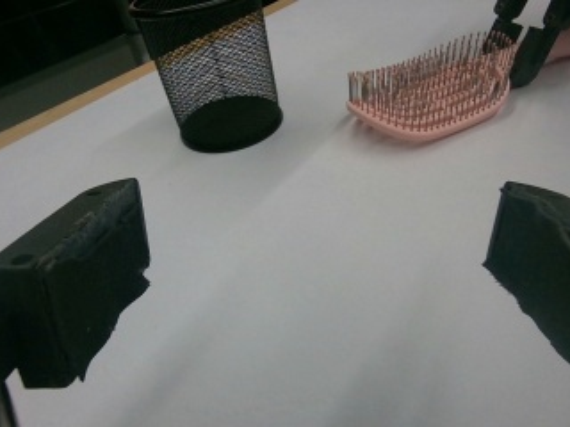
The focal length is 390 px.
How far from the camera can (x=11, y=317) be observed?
2.52 inches

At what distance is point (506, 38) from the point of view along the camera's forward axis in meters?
0.285

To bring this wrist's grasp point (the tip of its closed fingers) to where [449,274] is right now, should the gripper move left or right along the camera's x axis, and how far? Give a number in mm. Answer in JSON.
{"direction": "right", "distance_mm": 62}

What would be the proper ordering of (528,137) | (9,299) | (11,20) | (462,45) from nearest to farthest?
(9,299) < (528,137) < (462,45) < (11,20)

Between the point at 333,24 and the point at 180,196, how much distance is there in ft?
1.129

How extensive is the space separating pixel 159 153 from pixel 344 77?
17.9cm

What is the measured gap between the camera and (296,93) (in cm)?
34.2

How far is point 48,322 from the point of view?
0.064 metres

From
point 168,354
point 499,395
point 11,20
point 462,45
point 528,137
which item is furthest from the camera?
point 11,20

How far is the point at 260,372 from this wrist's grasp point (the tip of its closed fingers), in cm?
7.2

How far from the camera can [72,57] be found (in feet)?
5.185

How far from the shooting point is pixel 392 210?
21.1cm

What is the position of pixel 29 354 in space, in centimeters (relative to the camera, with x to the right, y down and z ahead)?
(-4.4, 2.4, 6.6)

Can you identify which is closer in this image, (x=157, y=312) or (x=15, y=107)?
(x=157, y=312)

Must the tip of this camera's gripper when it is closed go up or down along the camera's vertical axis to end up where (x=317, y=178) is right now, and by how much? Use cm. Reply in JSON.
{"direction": "up", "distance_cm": 2.8}

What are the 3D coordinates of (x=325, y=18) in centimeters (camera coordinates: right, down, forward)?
(5.2, -25.5, 50.1)

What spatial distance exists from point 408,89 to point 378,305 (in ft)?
0.548

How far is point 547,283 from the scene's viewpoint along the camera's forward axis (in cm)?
7.7

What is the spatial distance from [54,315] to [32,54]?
71.35 inches

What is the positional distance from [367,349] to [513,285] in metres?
0.078

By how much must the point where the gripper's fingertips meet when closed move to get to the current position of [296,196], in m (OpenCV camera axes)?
(-0.005, -0.017, 0.121)

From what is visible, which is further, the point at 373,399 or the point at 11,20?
the point at 11,20

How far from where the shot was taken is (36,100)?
1.518m

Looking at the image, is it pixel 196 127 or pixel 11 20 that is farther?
pixel 11 20

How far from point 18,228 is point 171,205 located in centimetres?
10.4

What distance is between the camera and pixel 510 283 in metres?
0.088

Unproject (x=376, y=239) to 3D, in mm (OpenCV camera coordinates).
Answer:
(47, 13, 197)
